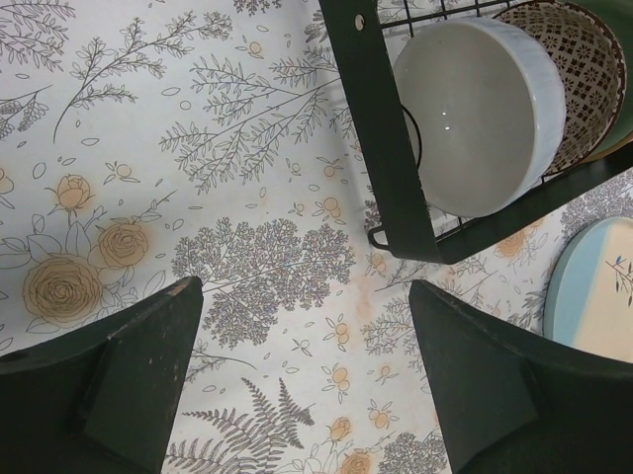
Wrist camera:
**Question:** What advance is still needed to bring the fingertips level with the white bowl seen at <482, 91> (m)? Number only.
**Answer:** 0.131

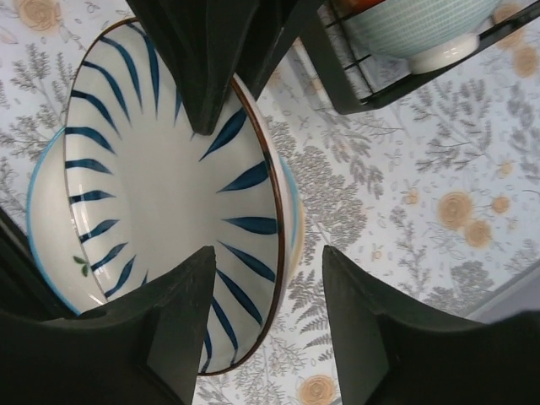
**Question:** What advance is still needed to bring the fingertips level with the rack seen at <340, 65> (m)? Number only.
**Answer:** 0.136

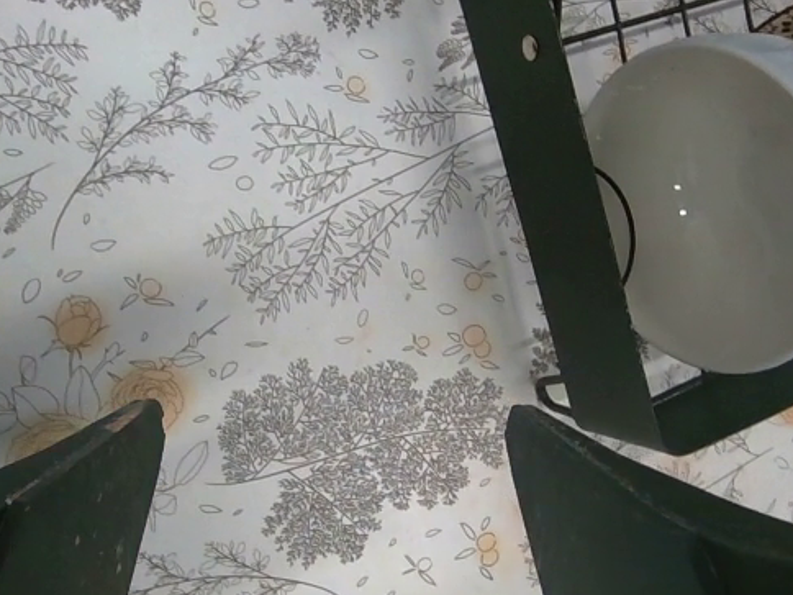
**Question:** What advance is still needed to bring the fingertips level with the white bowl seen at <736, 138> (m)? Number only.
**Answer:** 0.107

